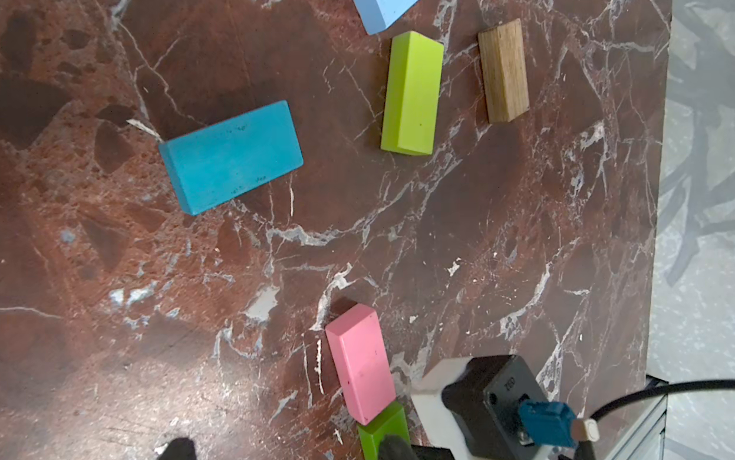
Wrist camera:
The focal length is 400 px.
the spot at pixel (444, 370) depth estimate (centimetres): 20.3
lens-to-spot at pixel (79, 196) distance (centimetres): 13.6
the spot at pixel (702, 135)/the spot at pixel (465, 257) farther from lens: spot at pixel (702, 135)
